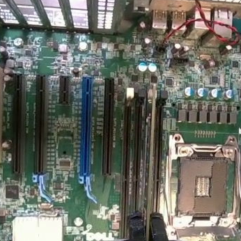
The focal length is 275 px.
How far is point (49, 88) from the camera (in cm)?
25.4
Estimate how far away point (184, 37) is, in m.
0.263
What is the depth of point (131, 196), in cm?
26.3
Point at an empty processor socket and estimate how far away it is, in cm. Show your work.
Location: (202, 186)
Opposite edges: (201, 215), (204, 158)
Span in pixels = sqrt((204 - 201)^2 + (215 - 158)^2) = 57 px
Physical span: about 5.7 cm
Depth = focal length * physical span / span in pixels = 275 * 5.7 / 57 = 27.5 cm
